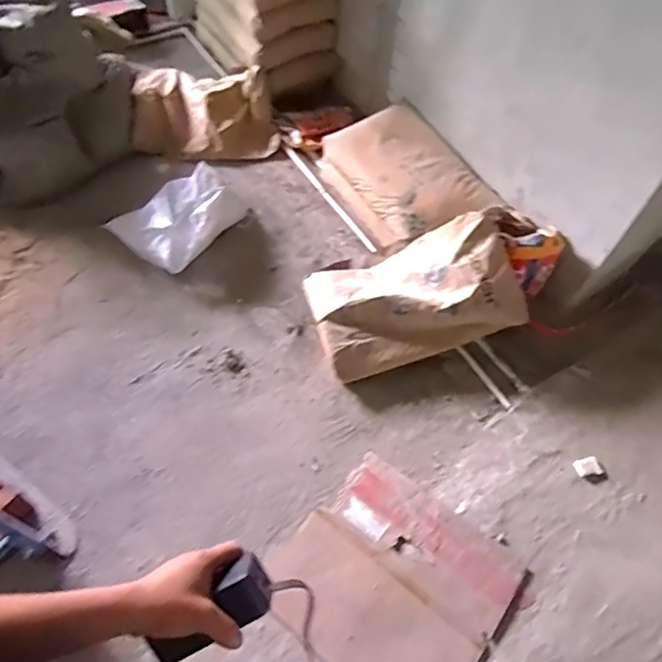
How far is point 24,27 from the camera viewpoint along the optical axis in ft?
6.158

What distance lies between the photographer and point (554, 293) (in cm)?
190.9

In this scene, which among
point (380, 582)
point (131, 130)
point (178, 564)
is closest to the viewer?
point (178, 564)

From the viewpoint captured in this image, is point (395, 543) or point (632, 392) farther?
point (632, 392)

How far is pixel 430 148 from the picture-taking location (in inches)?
79.45

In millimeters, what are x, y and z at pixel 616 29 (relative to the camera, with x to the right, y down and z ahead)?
(789, -832, 1489)

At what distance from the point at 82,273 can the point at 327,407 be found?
967 millimetres

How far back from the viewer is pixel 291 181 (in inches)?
91.14

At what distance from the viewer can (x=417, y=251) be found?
1.810m

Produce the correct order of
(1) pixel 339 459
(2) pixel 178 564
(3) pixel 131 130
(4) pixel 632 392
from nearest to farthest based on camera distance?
(2) pixel 178 564, (1) pixel 339 459, (4) pixel 632 392, (3) pixel 131 130

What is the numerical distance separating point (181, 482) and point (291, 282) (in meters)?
0.798

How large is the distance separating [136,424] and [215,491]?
32.2cm

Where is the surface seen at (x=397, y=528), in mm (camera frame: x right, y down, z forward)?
(184, 550, 1502)

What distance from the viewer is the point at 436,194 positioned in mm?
1897

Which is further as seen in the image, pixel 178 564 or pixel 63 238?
pixel 63 238

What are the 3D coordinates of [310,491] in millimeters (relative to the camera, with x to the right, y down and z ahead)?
(-60, 464, 1564)

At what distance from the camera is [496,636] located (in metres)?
1.361

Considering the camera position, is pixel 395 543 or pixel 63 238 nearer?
pixel 395 543

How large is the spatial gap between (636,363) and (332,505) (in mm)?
1153

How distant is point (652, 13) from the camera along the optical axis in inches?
54.55

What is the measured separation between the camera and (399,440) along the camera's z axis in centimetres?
166.8

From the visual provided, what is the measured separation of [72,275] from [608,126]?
5.804 ft

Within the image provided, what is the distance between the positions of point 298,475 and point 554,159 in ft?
4.286
